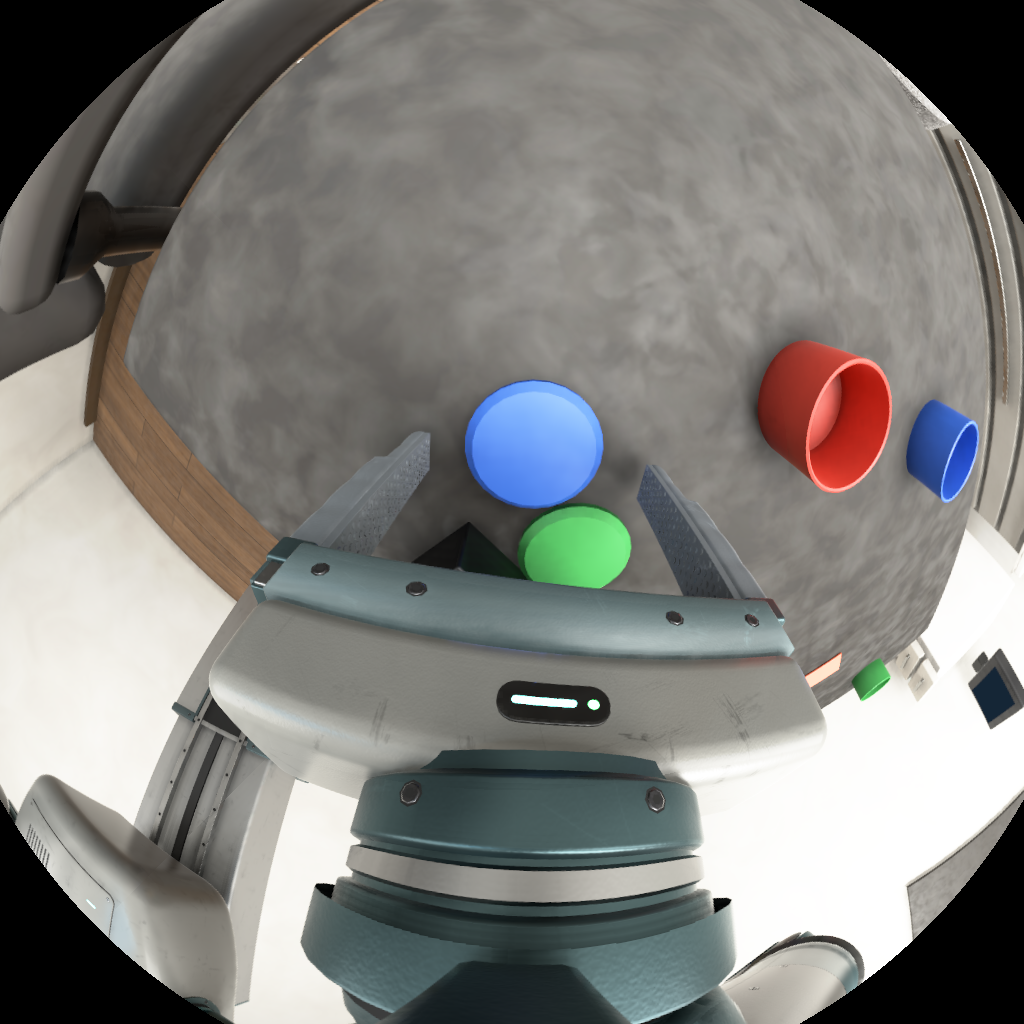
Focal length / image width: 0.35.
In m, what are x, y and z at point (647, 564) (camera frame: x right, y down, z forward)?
(0.110, 0.042, 0.270)

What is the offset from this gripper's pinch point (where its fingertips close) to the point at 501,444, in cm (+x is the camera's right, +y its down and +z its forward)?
(-2.1, -1.3, 0.3)

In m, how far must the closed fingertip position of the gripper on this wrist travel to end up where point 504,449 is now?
0.022

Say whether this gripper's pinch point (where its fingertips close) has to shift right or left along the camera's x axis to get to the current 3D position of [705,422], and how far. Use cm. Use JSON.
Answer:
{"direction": "right", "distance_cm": 11.2}

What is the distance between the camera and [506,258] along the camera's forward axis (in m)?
0.158

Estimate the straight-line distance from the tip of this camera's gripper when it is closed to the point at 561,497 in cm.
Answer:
3.3

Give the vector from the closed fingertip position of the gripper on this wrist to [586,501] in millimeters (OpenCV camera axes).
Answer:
(36, 20, 34)

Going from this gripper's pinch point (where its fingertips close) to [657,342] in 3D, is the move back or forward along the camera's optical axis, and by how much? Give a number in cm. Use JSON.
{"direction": "back", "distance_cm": 2.7}

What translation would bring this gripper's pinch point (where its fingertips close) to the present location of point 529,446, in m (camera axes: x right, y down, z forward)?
(-0.004, -0.012, 0.003)

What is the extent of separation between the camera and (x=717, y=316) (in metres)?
0.165

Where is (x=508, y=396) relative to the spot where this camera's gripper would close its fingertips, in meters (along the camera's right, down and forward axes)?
(-0.017, -0.038, -0.013)

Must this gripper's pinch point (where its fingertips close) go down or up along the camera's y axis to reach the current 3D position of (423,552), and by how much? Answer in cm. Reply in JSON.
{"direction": "down", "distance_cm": 5.9}

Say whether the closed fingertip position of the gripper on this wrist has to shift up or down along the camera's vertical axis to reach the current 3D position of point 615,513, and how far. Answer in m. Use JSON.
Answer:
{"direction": "down", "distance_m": 0.029}

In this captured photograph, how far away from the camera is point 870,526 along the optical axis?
242 millimetres

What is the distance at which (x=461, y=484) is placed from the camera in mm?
236

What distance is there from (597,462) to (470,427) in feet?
0.266

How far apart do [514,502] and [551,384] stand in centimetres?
8.0

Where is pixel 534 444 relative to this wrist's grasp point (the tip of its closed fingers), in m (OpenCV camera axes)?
(-0.001, -0.013, 0.002)

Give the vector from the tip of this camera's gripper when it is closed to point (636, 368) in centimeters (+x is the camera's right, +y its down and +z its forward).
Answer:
(5.9, -5.7, -1.7)

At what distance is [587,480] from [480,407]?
8.1 centimetres
